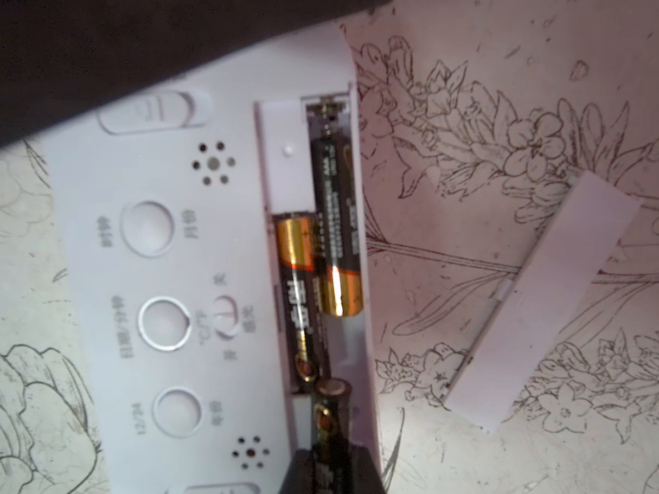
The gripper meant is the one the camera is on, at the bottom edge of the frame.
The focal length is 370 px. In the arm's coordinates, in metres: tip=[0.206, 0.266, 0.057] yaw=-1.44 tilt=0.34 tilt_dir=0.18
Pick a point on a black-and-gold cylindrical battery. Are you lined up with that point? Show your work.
Black-and-gold cylindrical battery: at (329, 451)
Spot straight below the gripper: (332, 471)
Gap right in the image ≈ 0.000 m
Gap up in the image ≈ 0.009 m
Image right, in the arm's axes = (cos(yaw), sin(yaw)) = (cos(-1.44), sin(-1.44)) = (0.130, -0.991)
Image up, in the arm's axes = (-sin(yaw), cos(yaw)) = (0.991, 0.130)
Move = gap right × image right + gap up × image up = 0.000 × (0.130, -0.991) + 0.009 × (0.991, 0.130) = (0.009, 0.001) m
New position = tip + move = (0.206, 0.266) + (0.009, 0.001) = (0.215, 0.267) m
Length of the move = √(0.009² + 0.001²) = 0.009 m
Lined up (within 0.02 m)? 0.009 < 0.02, so yes
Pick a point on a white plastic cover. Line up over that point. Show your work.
White plastic cover: at (546, 305)
Spot straight below the gripper: (332, 471)
Gap right in the image ≈ 0.079 m
Gap up in the image ≈ 0.031 m
Image right, in the arm's axes = (cos(yaw), sin(yaw)) = (cos(-1.44), sin(-1.44)) = (0.130, -0.991)
Image up, in the arm's axes = (-sin(yaw), cos(yaw)) = (0.991, 0.130)
Move = gap right × image right + gap up × image up = 0.079 × (0.130, -0.991) + 0.031 × (0.991, 0.130) = (0.041, -0.074) m
New position = tip + move = (0.206, 0.266) + (0.041, -0.074) = (0.247, 0.192) m
Length of the move = √(0.041² + (-0.074)²) = 0.085 m
Already lined up (within 0.02 m)? 0.085 ≥ 0.02, so no
